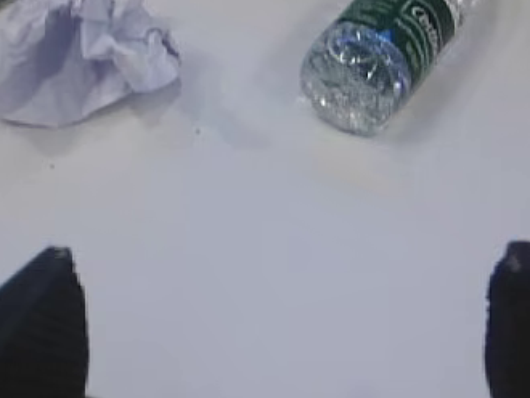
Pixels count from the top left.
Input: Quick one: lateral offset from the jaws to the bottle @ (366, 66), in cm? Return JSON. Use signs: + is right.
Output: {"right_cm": 5.1}
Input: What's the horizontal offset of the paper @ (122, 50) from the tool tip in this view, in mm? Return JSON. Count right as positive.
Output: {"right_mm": -75}
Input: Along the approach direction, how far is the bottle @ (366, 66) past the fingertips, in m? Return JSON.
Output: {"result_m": 0.289}
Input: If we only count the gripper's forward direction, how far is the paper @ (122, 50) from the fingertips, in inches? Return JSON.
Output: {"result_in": 10.9}
